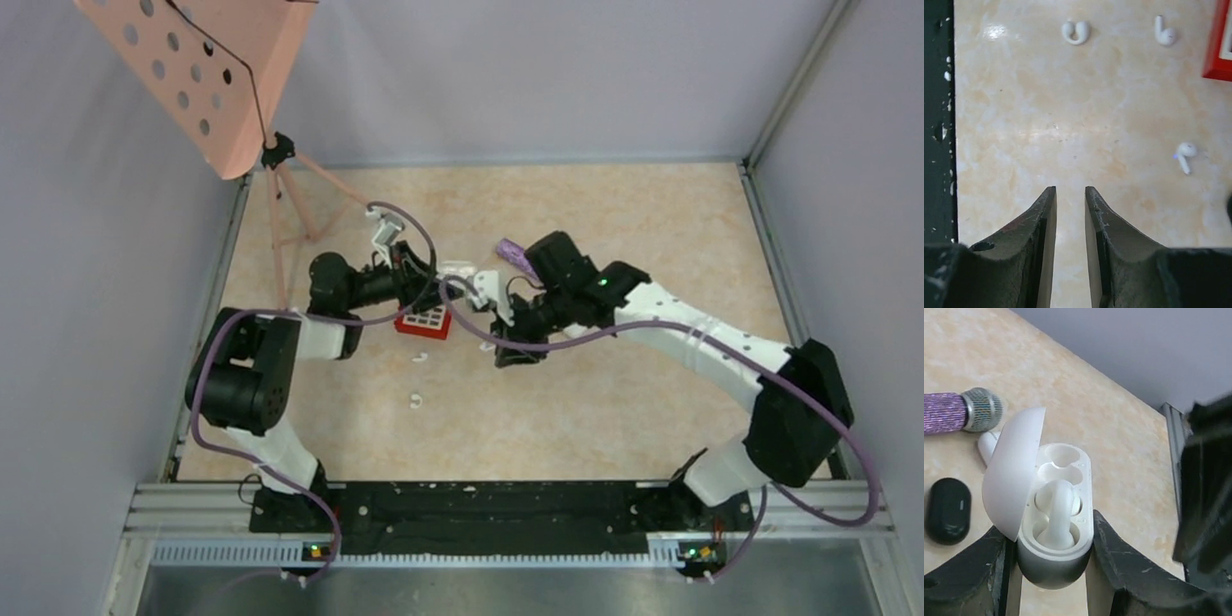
the white charging case at <1053, 559> depth estimate: 10 centimetres
camera range to the spot at <1057, 385>: 60 centimetres
depth of the spot at <957, 421>: 36 centimetres
viewer distance to the spot at <1063, 366>: 66 centimetres
closer to camera (the spot at <940, 377> vs the spot at <951, 599>): the spot at <951, 599>
nearest pick (the spot at <1118, 458>, the spot at <952, 434>): the spot at <952, 434>
the spot at <1118, 458> → the white charging case at <1053, 559> length: 47 centimetres
